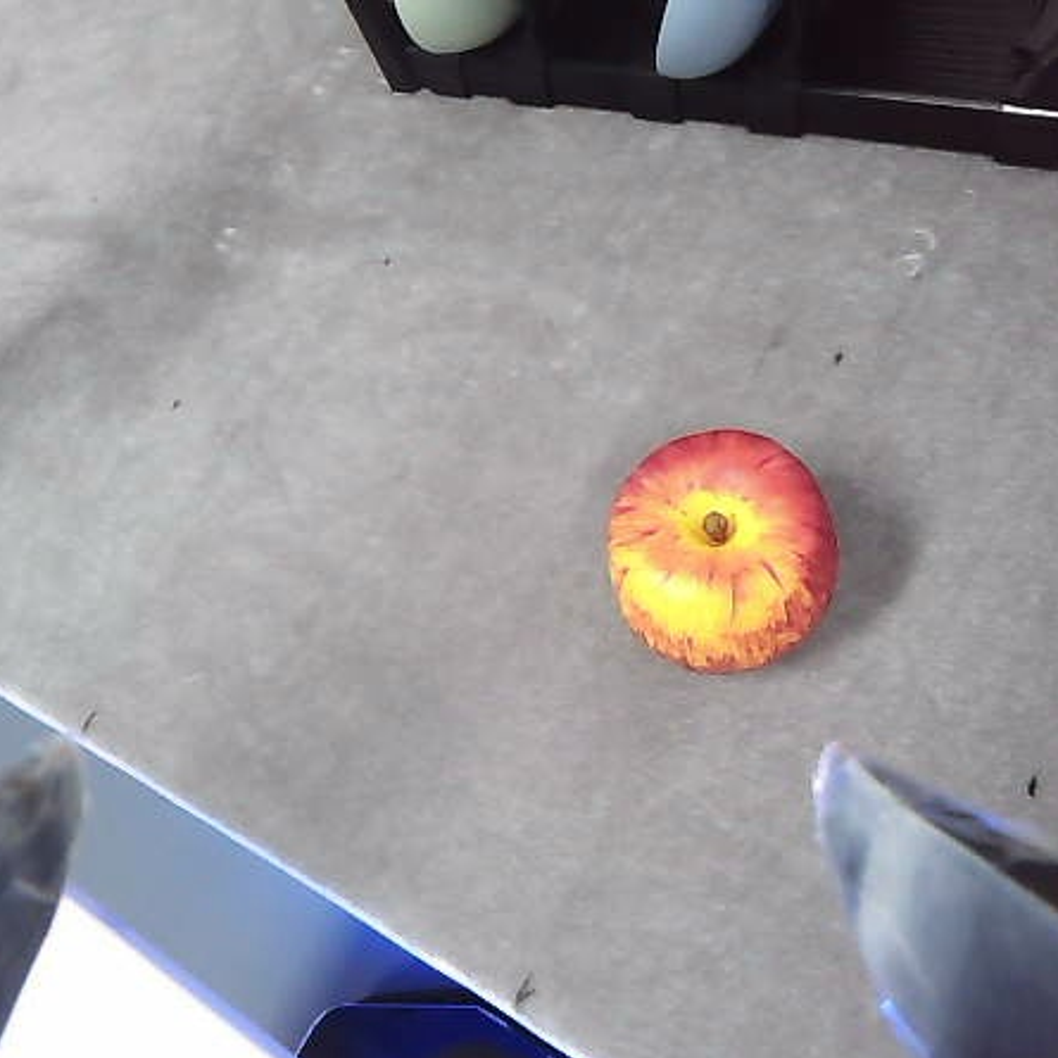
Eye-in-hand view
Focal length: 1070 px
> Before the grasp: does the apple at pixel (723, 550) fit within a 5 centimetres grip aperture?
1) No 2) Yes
1
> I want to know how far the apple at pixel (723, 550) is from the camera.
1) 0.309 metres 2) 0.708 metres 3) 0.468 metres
1
